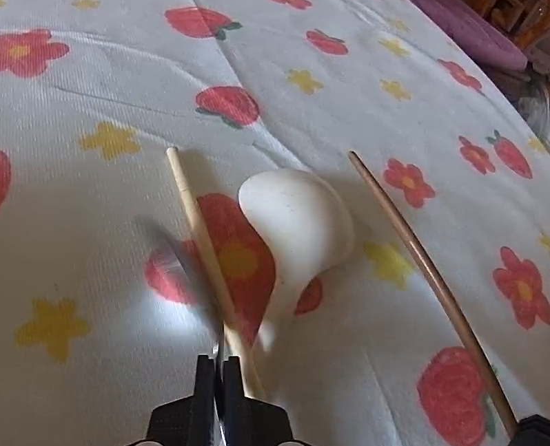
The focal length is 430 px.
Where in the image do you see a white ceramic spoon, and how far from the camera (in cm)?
(295, 215), 16.5 cm

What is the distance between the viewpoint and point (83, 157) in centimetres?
17.5

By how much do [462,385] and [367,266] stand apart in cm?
7.2

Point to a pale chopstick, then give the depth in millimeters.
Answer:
[202, 243], 168 millimeters

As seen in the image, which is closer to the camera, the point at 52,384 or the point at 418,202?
the point at 52,384

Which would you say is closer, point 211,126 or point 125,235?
point 125,235

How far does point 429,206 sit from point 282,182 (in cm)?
10.6

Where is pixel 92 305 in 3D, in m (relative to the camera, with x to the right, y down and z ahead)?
(-0.065, 0.029, 0.139)

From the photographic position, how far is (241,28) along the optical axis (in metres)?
0.287

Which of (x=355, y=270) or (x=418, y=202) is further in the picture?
(x=418, y=202)

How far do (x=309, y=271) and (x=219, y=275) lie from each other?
3.5 centimetres

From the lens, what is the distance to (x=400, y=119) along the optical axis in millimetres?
281

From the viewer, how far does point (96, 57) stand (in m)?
0.220

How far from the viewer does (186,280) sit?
0.157 m

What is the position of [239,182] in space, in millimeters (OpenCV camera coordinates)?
(-16, -19, 195)

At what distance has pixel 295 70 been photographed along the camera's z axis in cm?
27.3

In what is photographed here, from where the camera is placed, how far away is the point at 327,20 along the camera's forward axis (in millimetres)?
347

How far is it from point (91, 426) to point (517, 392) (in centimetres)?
19.9

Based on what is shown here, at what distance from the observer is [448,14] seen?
832mm

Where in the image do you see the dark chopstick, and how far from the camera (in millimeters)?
(447,298), 191 millimeters
